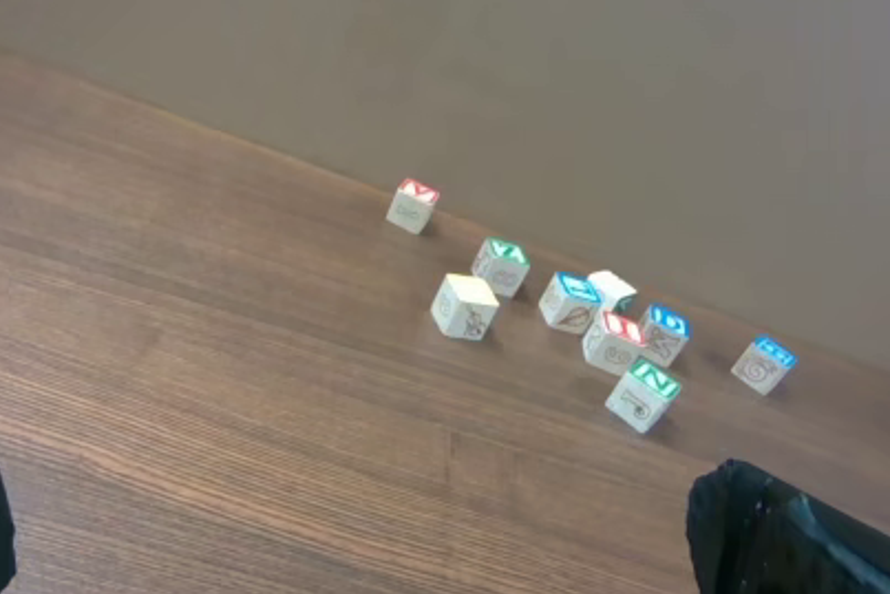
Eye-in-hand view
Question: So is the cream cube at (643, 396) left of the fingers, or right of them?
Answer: right

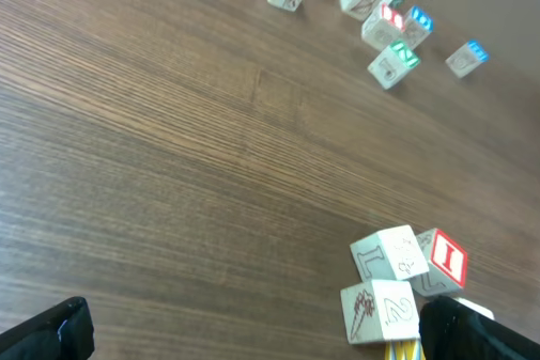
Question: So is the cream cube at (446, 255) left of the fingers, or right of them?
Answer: right

